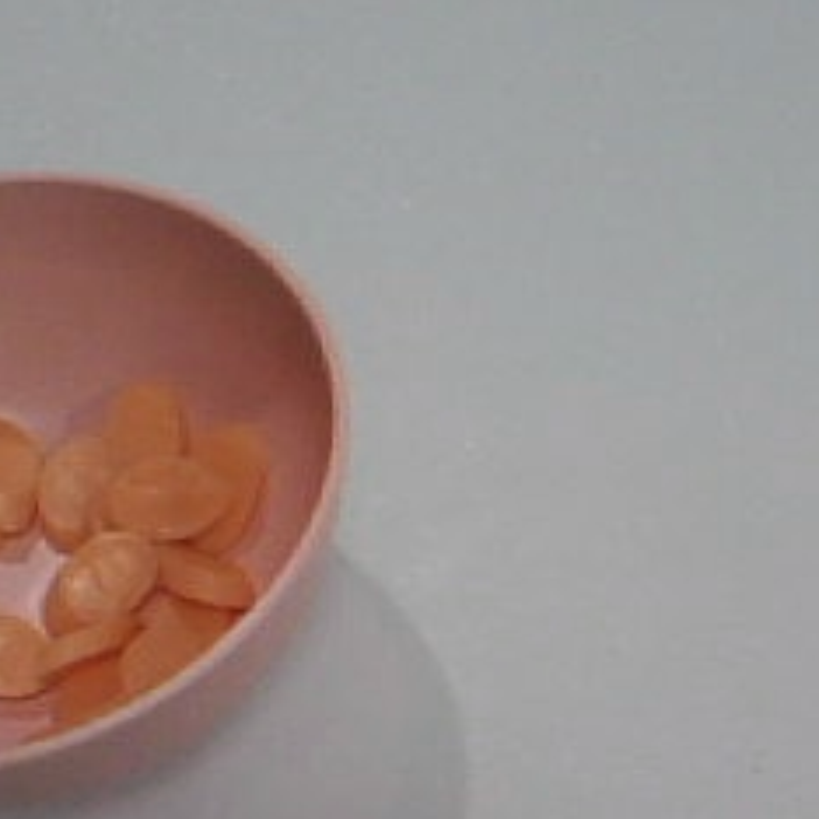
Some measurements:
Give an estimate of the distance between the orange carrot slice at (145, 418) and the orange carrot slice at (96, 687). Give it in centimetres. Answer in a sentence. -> The distance of the orange carrot slice at (145, 418) from the orange carrot slice at (96, 687) is about 6.0 cm.
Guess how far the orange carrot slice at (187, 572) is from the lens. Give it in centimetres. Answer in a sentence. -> The distance between the lens and the orange carrot slice at (187, 572) is 33.8 cm.
